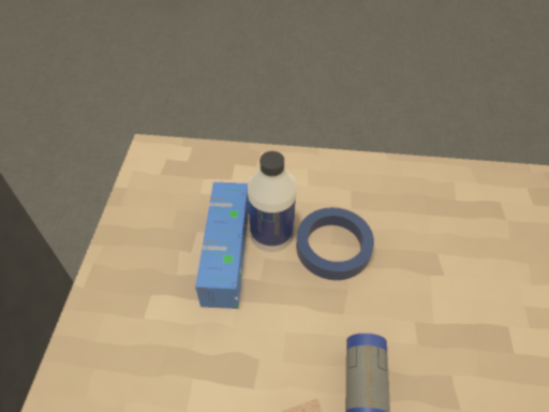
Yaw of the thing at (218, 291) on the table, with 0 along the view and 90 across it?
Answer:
2°
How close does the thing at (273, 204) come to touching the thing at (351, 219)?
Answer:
0.6 centimeters
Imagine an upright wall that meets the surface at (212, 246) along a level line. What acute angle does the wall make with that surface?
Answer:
90°
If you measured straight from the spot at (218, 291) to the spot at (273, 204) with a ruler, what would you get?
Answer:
12.5 centimeters
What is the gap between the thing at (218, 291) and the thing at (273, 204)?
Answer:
0.5 centimeters
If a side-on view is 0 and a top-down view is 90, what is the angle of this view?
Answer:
52°
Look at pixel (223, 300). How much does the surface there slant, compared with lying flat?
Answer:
90°
